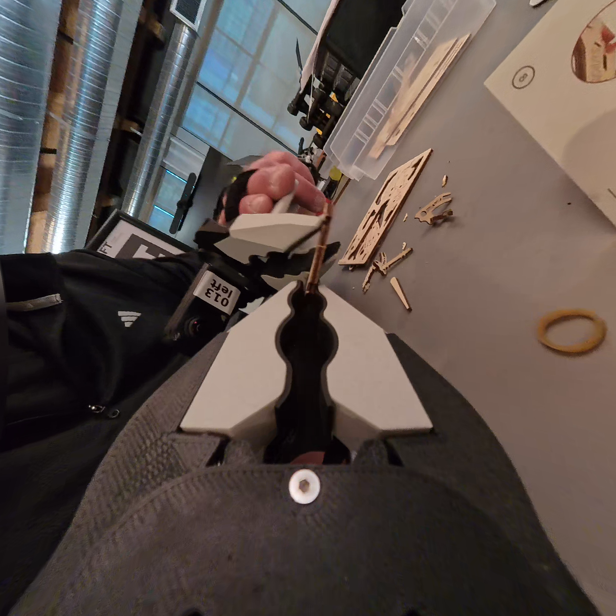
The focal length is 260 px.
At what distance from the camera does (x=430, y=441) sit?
0.201 feet

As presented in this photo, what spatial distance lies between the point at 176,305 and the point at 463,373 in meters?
0.372

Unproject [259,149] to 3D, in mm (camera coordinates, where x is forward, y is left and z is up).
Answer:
(4628, 876, 2830)

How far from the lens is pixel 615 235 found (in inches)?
4.50

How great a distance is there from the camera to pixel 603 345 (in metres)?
0.101

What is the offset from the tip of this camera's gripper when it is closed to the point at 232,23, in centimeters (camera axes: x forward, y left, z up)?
(366.6, 111.2, 418.3)

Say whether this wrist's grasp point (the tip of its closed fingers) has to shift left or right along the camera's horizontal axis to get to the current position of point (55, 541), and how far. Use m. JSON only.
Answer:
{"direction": "left", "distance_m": 0.158}

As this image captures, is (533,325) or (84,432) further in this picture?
(84,432)

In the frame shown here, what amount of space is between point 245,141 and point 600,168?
5.416 meters

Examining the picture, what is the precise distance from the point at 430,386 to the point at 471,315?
0.109 metres

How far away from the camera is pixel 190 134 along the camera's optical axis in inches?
173.87

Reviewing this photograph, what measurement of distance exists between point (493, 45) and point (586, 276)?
1.232ft

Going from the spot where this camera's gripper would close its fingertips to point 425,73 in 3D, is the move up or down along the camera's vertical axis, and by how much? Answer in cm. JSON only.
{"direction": "up", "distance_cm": 35.0}

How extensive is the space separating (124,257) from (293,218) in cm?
85.8

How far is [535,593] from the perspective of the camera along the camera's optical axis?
0.038 metres

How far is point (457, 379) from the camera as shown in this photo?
14.8 centimetres

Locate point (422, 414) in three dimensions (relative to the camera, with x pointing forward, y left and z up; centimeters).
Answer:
(6.7, -3.0, -2.8)

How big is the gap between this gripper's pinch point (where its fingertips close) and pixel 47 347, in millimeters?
262

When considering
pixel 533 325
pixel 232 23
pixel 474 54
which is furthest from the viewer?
pixel 232 23

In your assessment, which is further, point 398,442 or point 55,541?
point 55,541

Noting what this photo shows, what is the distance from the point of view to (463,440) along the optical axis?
0.061m

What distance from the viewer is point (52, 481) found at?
0.584 feet

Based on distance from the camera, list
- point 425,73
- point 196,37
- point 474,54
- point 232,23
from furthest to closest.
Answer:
point 232,23
point 196,37
point 425,73
point 474,54

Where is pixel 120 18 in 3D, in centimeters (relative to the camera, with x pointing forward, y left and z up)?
(231.9, 168.0, 259.8)

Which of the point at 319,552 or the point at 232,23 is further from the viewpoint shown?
the point at 232,23

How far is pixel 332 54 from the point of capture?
60.8cm

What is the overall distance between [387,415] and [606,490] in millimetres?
84
